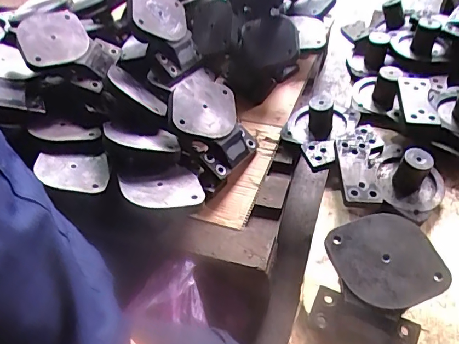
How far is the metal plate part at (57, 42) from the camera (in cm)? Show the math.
Edges: (16, 38), (89, 38)
Physical size ≈ 13.7 cm
Size in the image = 89 - 16 = 73 px
Focal length ≈ 440 px
Distance = focal length * physical size / size in the image = 440 * 13.7 / 73 = 82.6 cm
